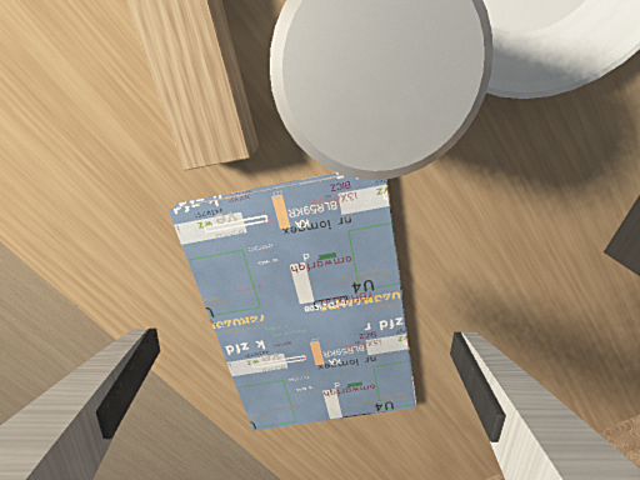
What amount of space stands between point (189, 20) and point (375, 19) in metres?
0.117

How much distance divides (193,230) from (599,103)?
261 millimetres

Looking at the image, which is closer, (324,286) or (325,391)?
(324,286)

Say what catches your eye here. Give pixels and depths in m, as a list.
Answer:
- can [380,80]: 0.113 m
- book [304,296]: 0.274 m
- block [196,79]: 0.194 m

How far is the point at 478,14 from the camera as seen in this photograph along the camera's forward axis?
0.106 m

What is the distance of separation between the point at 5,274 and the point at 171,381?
104.9 cm

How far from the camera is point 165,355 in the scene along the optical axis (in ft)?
1.019

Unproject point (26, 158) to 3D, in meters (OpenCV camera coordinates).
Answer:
(-0.184, -0.051, 0.245)

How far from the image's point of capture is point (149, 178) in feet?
0.820

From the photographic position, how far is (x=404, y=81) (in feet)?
0.371

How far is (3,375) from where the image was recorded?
3.994 ft

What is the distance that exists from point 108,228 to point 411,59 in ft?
0.766

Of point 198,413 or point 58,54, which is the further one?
point 198,413

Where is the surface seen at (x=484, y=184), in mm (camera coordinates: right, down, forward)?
(107, -36, 252)

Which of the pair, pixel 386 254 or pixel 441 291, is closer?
pixel 386 254

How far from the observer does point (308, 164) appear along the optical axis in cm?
24.7

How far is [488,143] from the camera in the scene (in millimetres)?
241

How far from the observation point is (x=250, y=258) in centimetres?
26.1
